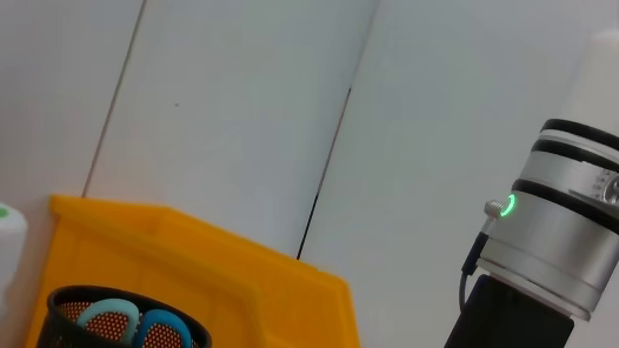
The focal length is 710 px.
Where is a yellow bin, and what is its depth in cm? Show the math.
Position in the image: (278, 316)
Edges: (43, 272), (355, 322)
Size in the image = √((355 − 43)² + (322 − 272)²) = 316 px
Physical size ≈ 23.1 cm
Depth = focal length × physical size ÷ size in the image = 710 × 23.1 ÷ 316 = 51.9 cm
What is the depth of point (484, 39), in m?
0.825
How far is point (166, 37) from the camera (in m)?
0.585
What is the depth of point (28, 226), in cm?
51.3
